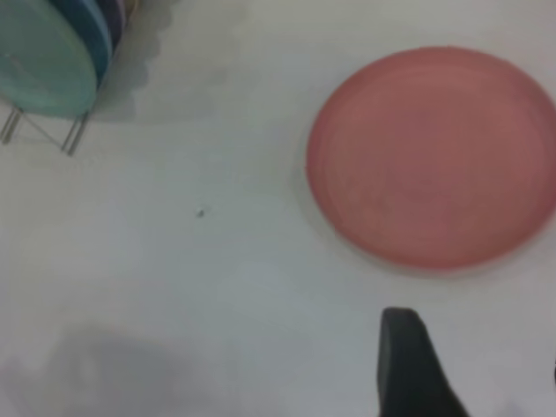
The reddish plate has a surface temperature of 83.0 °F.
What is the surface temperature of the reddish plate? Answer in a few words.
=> 83.0 °F
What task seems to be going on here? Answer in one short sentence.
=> The gripper seems to be moving plates to or from a rack.
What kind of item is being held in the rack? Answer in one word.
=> Plates
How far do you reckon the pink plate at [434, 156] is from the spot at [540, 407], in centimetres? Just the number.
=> 20.6
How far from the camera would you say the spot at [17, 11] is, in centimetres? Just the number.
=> 43.8
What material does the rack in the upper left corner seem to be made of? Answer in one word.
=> Metal
